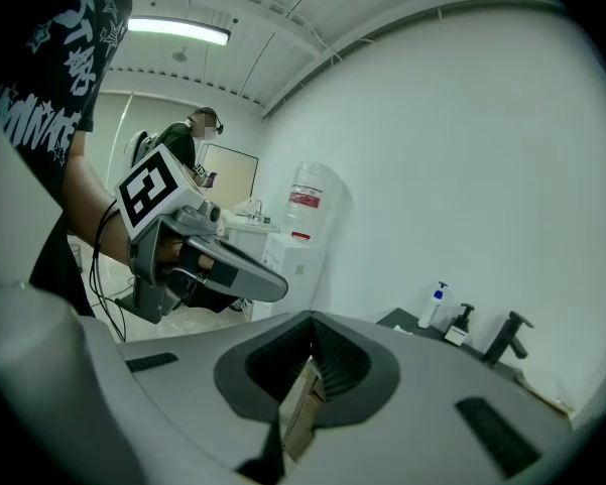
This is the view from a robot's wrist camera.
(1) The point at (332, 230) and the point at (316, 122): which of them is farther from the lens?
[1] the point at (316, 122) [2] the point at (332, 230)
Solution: [1] the point at (316, 122)
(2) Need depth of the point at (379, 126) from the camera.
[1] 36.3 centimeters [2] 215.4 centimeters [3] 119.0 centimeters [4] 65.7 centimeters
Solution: [4] 65.7 centimeters
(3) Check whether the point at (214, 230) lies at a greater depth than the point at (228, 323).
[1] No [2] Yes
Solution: [1] No
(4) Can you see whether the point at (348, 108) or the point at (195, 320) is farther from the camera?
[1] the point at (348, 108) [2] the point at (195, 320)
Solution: [2] the point at (195, 320)
